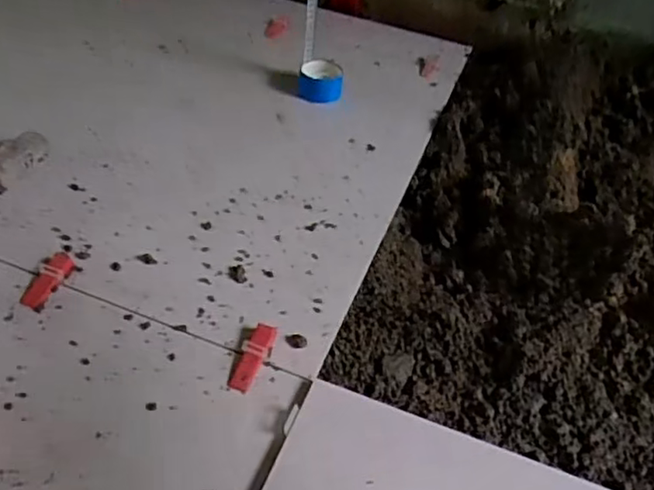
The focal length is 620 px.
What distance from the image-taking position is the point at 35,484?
21.84 inches

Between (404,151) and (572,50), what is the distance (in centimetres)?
39.7

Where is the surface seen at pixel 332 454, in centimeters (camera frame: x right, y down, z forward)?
(0.5, 19.9, 58.6)

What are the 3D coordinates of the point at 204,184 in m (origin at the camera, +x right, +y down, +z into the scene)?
(-0.175, -0.086, 0.882)

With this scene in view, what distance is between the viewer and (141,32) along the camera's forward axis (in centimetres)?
121.4

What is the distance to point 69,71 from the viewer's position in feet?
3.50

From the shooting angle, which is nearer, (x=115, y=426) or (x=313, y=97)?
(x=115, y=426)

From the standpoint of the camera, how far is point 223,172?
2.969 feet

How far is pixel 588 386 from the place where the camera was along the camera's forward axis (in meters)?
0.69

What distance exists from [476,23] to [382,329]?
30.65 inches

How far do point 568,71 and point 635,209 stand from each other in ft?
0.94

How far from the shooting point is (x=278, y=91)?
1.05 meters

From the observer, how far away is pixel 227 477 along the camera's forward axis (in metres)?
0.58

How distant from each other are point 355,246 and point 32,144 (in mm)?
475

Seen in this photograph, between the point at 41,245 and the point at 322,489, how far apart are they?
0.46m

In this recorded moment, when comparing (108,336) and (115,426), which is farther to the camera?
(108,336)

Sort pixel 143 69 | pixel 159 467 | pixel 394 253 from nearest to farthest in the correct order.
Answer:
pixel 159 467 < pixel 394 253 < pixel 143 69

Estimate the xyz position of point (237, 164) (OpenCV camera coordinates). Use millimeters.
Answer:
(-134, -119, 918)

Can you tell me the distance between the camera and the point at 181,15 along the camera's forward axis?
4.164ft

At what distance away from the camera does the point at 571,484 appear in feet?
1.90

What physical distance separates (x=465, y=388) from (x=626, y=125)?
2.261 feet

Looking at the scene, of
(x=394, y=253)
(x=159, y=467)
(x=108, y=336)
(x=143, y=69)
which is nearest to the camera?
(x=159, y=467)

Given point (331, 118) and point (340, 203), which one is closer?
point (340, 203)
